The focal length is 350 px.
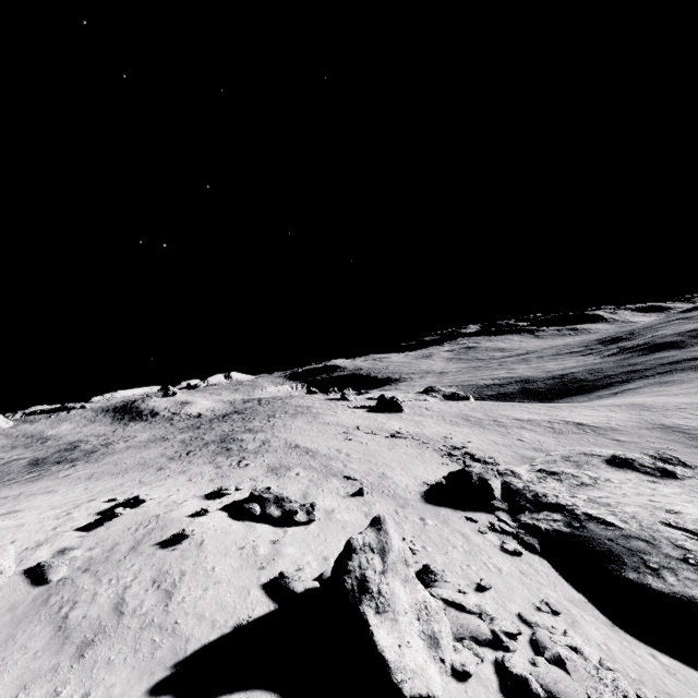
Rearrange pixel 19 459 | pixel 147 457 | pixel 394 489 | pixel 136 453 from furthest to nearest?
1. pixel 19 459
2. pixel 136 453
3. pixel 147 457
4. pixel 394 489

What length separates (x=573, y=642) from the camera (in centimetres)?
1030

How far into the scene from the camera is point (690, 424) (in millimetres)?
42344

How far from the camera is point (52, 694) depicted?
22.8 ft

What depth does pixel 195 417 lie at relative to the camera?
6506 cm

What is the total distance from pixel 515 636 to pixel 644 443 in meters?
37.4

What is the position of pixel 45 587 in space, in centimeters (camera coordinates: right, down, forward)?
(-826, 648, 949)

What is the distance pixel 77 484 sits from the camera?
22203 millimetres

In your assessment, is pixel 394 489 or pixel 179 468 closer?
pixel 394 489

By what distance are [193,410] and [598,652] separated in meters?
72.9

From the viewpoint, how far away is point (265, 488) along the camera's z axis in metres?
15.8

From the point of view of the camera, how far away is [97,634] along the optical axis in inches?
326

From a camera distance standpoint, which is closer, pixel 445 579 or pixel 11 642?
pixel 11 642

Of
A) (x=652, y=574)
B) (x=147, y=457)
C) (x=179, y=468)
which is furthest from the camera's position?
(x=147, y=457)

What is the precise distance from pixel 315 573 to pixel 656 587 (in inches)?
495

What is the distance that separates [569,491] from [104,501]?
26.2 meters

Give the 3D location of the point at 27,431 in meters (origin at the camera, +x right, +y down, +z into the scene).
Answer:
(-57.92, 14.85, 62.94)

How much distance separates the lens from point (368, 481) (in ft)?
72.3

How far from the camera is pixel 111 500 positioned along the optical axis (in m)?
15.7

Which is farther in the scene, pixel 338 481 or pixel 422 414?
pixel 422 414

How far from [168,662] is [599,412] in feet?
203

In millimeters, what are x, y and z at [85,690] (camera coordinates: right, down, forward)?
(-5327, 6915, 7059)

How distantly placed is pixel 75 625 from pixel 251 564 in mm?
4490
